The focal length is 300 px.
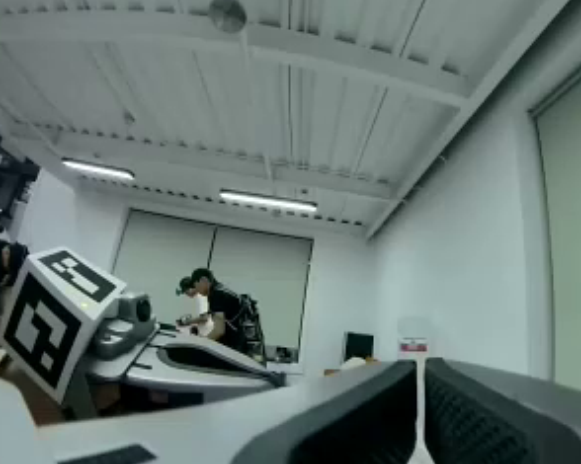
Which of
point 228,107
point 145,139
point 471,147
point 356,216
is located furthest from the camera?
point 356,216

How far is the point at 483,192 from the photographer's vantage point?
5.208 feet

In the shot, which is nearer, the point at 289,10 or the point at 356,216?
the point at 289,10

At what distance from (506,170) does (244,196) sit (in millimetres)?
3094

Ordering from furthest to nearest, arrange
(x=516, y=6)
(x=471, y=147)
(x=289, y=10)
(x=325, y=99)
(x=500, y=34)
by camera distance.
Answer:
(x=325, y=99) → (x=471, y=147) → (x=289, y=10) → (x=500, y=34) → (x=516, y=6)

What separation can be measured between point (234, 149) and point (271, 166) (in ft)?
1.567

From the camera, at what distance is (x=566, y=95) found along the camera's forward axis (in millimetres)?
1005

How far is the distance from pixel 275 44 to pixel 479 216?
1667 mm

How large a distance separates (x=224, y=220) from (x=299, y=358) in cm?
275.4

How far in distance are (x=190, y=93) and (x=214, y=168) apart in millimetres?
1168

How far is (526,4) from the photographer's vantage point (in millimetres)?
965

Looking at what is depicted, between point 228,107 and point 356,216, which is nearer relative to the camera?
point 228,107

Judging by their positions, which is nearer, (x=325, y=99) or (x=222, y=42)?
(x=222, y=42)

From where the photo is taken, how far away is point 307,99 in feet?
7.876

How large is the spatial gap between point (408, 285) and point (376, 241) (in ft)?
7.759

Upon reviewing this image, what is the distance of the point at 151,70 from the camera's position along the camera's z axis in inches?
98.54

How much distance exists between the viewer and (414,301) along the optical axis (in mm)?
2721

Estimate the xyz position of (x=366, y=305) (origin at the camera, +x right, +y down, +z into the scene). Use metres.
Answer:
(1.248, 1.280, 5.027)

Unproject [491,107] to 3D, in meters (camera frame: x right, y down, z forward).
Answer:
(1.282, -0.863, 1.586)

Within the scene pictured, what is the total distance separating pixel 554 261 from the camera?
103.0cm

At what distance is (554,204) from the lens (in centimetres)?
107.2

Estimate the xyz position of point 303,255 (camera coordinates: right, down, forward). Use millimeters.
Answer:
(221, 428, 5563)

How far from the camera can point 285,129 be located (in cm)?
290.9
